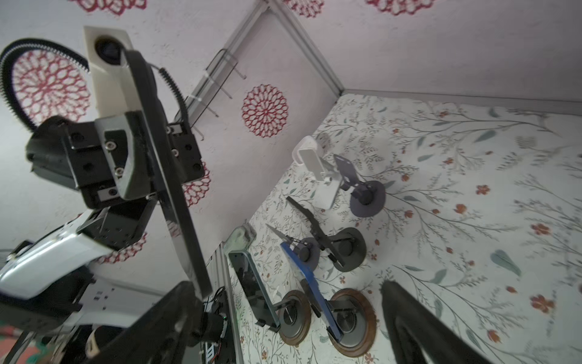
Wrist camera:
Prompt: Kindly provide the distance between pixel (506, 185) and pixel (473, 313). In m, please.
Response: 0.176 m

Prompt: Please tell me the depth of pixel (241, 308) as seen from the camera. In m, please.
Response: 0.573 m

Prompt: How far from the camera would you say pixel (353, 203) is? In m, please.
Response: 0.475 m

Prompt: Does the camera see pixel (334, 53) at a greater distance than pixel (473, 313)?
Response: Yes

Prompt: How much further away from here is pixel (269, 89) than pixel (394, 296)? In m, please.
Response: 0.617 m

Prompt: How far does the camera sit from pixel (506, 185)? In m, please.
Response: 0.297 m

